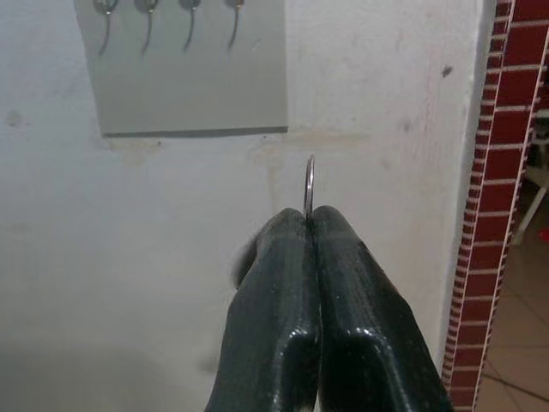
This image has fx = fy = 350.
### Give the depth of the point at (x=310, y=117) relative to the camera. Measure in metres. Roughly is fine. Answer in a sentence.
Judging by eye, the point at (x=310, y=117) is 0.51 meters from the camera.

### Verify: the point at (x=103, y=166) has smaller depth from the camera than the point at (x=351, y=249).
no

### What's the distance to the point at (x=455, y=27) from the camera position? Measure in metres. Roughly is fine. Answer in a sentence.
The point at (x=455, y=27) appears at a camera distance of 0.47 meters.

